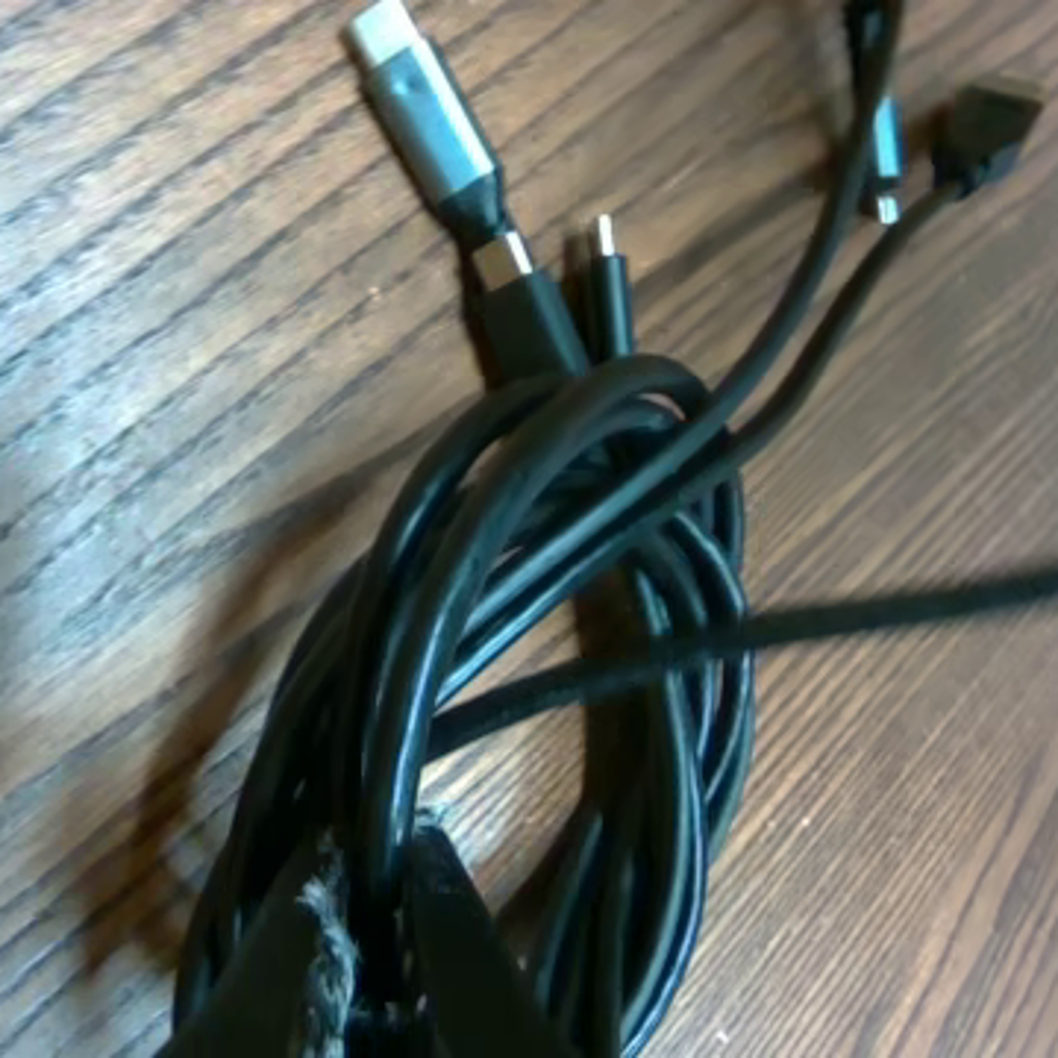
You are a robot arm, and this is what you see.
(1) How wide is the smaller plug at (1000, 101), for grasping purposes?
Solution: It's about 0.6 inches across.
(2) Can you tell how far the smaller plug at (1000, 101) is from the camera?
Solution: About 7.8 inches from the camera.
